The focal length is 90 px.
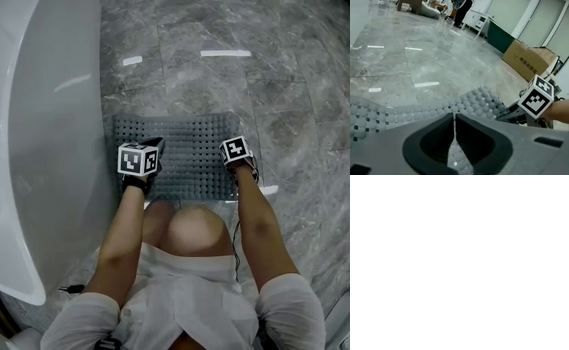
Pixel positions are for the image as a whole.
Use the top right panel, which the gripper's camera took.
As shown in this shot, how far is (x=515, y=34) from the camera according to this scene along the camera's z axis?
2.353m

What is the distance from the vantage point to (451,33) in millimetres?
1251

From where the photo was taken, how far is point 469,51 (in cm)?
99.1

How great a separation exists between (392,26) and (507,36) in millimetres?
2564

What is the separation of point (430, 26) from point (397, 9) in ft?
4.058

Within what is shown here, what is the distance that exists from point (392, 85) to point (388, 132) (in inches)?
11.82

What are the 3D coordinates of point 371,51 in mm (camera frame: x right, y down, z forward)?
(-481, -176, 326)

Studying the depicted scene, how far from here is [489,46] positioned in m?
2.085

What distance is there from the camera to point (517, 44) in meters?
1.288

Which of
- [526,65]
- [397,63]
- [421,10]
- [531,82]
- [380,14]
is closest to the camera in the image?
[531,82]

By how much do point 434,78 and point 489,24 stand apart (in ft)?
9.094

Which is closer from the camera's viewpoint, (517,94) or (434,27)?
(517,94)

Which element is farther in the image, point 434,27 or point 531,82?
point 434,27

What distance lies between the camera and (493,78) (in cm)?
76.4

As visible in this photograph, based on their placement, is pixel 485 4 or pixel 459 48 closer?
pixel 459 48

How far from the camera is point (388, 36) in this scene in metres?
0.472

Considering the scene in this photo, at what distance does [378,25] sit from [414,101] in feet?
2.937

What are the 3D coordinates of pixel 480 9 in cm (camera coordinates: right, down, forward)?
(97.1, -333.4, 289.5)

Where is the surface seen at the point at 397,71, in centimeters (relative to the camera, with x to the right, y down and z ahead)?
(-28.7, -6.5, 34.7)

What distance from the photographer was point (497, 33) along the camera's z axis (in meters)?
2.150

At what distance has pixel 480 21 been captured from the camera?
2.645 metres

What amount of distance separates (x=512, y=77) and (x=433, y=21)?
1827 millimetres

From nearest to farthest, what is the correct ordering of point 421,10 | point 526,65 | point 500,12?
1. point 526,65
2. point 421,10
3. point 500,12
